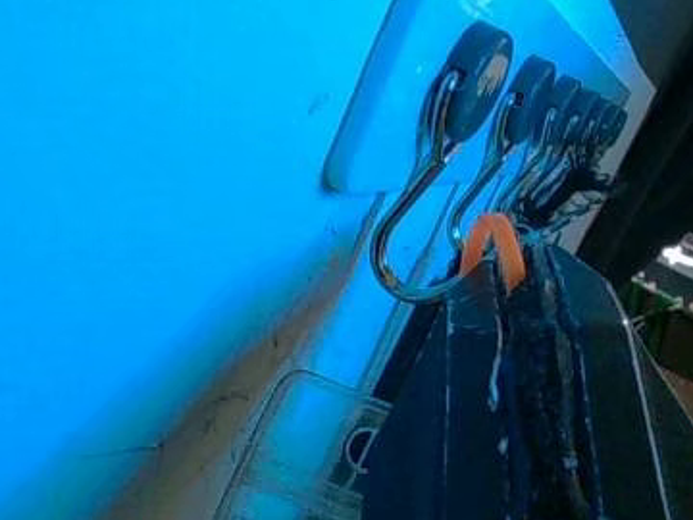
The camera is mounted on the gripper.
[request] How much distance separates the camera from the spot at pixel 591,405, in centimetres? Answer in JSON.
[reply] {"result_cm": 7.3}
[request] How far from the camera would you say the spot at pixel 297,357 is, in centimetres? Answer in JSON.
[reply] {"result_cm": 12.3}
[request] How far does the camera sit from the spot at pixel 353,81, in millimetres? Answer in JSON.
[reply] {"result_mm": 92}
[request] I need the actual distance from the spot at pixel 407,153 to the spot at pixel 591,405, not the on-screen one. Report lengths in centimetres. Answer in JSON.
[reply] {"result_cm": 4.9}
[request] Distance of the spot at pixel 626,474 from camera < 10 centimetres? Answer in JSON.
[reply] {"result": true}
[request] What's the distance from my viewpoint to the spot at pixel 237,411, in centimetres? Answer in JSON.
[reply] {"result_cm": 11.3}
